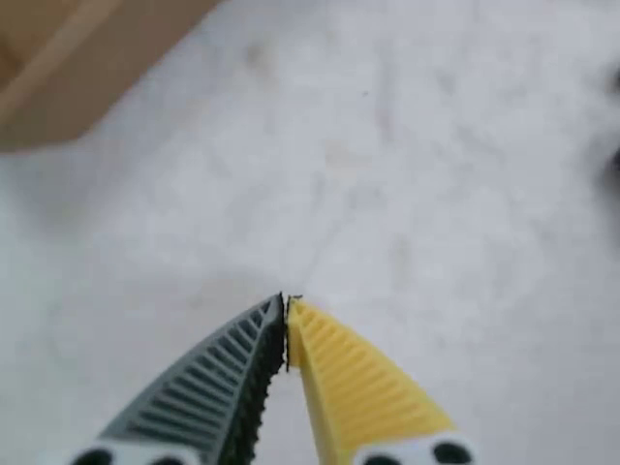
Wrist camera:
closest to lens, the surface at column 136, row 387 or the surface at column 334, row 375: The surface at column 334, row 375.
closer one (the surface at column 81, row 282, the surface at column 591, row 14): The surface at column 591, row 14.
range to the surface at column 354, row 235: 14.1 centimeters.
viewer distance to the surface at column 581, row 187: 13.3 centimeters.
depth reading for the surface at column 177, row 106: 13.5 centimeters.
